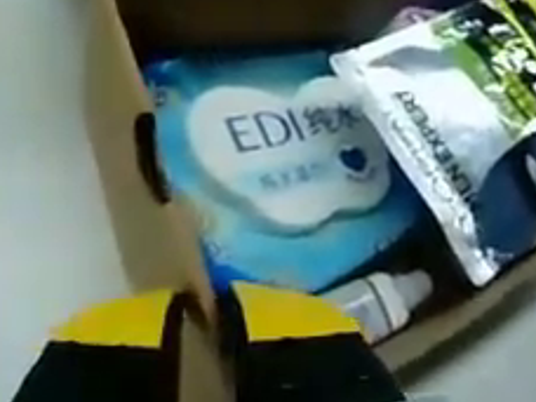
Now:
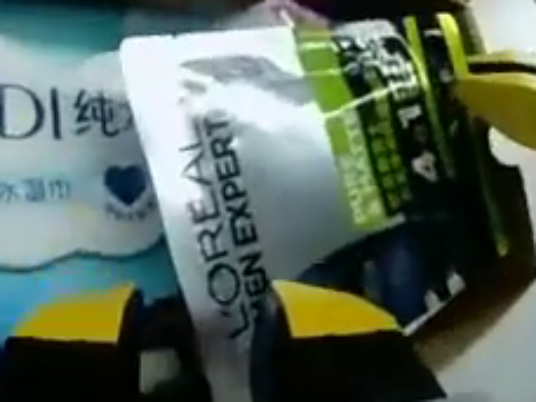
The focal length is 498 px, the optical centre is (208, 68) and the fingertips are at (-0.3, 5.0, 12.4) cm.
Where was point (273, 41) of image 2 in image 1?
[415, 34]
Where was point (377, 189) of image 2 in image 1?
[516, 108]
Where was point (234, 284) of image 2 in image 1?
[448, 188]
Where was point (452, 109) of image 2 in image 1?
out of view
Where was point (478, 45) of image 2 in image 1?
out of view
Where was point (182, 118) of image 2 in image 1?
[382, 95]
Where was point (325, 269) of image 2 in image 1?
[501, 165]
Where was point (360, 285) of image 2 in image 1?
[528, 173]
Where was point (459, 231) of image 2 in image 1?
out of view
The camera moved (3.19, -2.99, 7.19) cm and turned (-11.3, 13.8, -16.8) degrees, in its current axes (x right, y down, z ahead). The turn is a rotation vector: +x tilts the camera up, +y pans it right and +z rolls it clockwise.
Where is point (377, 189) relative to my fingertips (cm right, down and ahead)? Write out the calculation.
Match in image 1: (516, 108)
Lens distortion: too large to triangulate
Estimated depth ≈ 16.4 cm
Right of the camera ≈ 5.9 cm
Down from the camera ≈ 4.2 cm
From the fingertips = (right, down, depth) - fingertips = (5.9, 4.2, 16.4) - (-0.3, 5.0, 12.4) = (6.2, -0.8, 4.0) cm
Between the fingers? no
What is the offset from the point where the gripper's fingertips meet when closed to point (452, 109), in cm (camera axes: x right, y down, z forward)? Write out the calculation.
Match in image 1: out of view, so can't triangulate
Estimated depth ≈ 19.9 cm
Right of the camera ≈ 10.7 cm
Down from the camera ≈ 1.8 cm
From the fingertips = (right, down, depth) - fingertips = (10.7, 1.8, 19.9) - (-0.3, 5.0, 12.4) = (11.0, -3.2, 7.5) cm
Between the fingers? no
